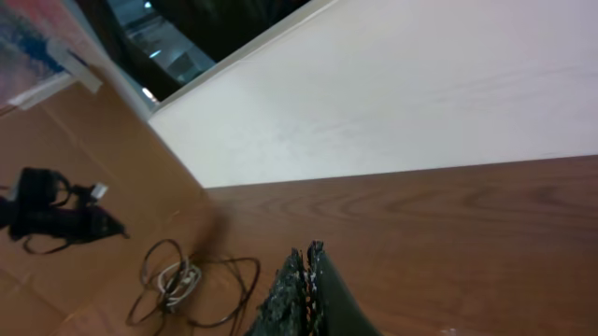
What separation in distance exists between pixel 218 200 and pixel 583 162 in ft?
3.17

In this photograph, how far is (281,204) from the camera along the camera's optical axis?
80.9cm

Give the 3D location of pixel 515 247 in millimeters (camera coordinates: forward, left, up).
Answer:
(389, -283, -105)

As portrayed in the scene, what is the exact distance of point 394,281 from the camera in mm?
443

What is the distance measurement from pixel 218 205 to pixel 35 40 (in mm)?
776

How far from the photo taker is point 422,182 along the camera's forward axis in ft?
1.92

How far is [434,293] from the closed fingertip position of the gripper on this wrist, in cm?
37.6

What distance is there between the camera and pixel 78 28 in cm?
102.1

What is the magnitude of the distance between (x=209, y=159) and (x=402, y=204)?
2.430 feet

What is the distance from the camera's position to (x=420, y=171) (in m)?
0.62

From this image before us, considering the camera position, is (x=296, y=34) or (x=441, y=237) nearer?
(x=441, y=237)

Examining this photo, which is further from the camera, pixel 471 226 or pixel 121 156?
pixel 121 156

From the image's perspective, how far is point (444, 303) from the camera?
1.245 ft

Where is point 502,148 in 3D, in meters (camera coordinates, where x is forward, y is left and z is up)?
(0.496, -0.340, 0.029)

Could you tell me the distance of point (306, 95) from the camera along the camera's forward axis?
0.66 meters

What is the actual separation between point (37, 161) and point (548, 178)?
126.8 cm

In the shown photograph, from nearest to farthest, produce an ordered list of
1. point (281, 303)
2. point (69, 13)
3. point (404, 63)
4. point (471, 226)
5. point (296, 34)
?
point (281, 303) → point (471, 226) → point (404, 63) → point (296, 34) → point (69, 13)

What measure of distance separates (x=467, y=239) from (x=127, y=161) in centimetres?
109.7

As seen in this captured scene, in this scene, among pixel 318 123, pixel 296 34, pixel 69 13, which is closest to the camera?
pixel 296 34

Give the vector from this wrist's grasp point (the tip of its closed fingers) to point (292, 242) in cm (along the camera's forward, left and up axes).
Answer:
(55.8, 0.7, -12.8)

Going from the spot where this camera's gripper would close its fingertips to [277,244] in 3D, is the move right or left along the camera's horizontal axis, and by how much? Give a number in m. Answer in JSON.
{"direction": "left", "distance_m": 0.043}

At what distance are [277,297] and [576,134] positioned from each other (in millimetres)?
543

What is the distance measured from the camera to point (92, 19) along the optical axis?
40.04 inches

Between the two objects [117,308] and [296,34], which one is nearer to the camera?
[296,34]

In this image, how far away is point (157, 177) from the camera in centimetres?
116.9

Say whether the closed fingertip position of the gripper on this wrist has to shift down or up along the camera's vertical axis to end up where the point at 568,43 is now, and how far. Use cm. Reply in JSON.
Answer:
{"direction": "up", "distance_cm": 18.7}

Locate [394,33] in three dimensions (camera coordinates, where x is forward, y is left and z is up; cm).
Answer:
(47.7, -15.6, 21.1)
